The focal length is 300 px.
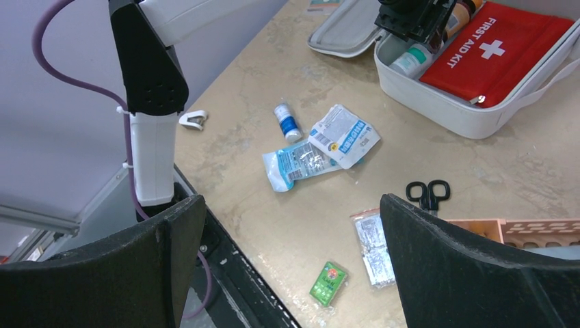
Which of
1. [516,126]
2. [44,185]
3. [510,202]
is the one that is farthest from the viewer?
[44,185]

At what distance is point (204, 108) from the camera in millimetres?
745

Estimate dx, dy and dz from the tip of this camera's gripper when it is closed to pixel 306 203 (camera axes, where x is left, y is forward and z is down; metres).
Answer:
(-0.020, 0.387, 0.048)

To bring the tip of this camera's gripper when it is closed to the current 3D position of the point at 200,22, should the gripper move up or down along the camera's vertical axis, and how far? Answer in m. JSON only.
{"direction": "up", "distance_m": 0.165}

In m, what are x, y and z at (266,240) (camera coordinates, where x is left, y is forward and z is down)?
(0.053, 0.539, 0.130)

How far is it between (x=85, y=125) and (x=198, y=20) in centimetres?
52.8

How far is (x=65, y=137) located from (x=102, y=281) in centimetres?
75.1

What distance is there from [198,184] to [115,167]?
280 mm

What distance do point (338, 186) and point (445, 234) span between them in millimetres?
434

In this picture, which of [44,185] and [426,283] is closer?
[426,283]

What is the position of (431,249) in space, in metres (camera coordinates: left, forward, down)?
(-0.043, 0.094, 0.026)

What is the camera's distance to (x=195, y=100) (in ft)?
2.631

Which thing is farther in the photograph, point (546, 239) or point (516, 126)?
point (516, 126)

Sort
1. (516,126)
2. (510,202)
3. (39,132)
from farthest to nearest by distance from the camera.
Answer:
(39,132), (516,126), (510,202)

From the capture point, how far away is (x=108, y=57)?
2.026 ft

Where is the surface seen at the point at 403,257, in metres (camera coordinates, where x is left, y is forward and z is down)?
(-0.043, 0.119, 0.035)

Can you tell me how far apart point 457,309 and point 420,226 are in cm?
2.9

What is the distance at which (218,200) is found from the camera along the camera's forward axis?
0.618 meters

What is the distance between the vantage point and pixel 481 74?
467mm

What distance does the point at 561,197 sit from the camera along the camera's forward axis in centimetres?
39.2

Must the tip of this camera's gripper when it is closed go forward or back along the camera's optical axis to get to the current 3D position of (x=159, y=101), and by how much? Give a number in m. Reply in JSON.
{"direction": "forward", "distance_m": 0.191}

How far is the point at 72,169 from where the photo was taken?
27.58 inches

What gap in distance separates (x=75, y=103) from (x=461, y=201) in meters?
0.764

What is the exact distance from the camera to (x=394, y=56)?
531mm

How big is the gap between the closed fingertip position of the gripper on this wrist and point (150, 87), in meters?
0.256

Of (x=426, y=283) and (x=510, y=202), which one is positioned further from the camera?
(x=510, y=202)

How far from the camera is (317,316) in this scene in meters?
0.457
